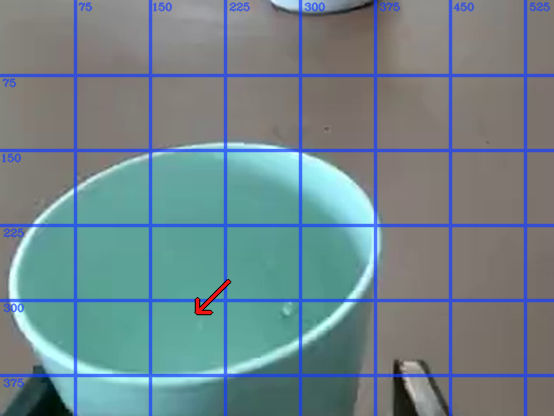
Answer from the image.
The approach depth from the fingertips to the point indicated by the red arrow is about 0.012 m.
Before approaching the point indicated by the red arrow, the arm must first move 0.011 m left and 0.010 m up.
